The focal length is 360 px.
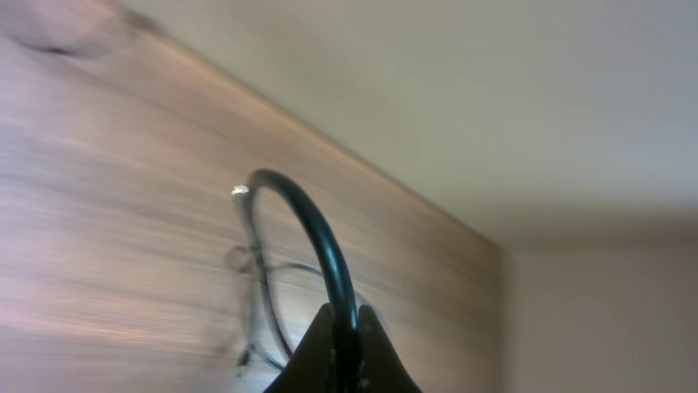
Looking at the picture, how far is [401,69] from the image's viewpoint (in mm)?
474

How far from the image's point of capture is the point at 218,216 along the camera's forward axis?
49.6 cm

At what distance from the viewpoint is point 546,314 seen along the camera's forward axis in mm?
967

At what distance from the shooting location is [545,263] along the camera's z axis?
3.339 feet

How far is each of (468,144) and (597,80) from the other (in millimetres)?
211

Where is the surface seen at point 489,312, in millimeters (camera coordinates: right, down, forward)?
(381, 314, 962)

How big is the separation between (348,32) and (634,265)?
2.966 ft

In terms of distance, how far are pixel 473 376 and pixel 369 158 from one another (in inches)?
23.34

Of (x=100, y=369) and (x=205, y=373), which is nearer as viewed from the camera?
(x=100, y=369)

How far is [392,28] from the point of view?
0.414 metres

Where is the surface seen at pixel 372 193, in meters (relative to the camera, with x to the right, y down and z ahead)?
(0.047, -0.008, 0.724)

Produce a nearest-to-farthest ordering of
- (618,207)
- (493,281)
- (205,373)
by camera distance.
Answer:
1. (205,373)
2. (618,207)
3. (493,281)

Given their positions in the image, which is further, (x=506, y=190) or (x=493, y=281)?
(x=493, y=281)

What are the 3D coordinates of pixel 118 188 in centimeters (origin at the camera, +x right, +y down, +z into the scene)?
(-27.5, -1.1, 41.8)

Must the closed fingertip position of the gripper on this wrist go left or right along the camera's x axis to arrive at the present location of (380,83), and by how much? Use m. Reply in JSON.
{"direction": "right", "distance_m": 0.045}

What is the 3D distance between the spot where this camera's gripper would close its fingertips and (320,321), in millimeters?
17

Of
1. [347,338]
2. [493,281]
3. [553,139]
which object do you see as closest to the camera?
[347,338]

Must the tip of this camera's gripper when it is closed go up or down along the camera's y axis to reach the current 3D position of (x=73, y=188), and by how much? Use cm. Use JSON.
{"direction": "up", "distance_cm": 4.4}

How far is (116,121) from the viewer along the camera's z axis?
0.429 metres

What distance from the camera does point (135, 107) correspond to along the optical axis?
447 millimetres

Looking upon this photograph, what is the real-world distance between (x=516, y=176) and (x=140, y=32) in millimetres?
661

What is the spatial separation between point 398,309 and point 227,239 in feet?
1.259

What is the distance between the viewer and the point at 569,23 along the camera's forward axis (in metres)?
0.364

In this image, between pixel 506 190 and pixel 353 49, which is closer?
pixel 353 49

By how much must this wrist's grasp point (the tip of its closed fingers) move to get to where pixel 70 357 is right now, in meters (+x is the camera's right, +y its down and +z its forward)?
(-0.287, 0.131, 0.266)

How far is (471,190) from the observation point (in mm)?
769

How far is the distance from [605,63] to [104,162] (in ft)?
1.950
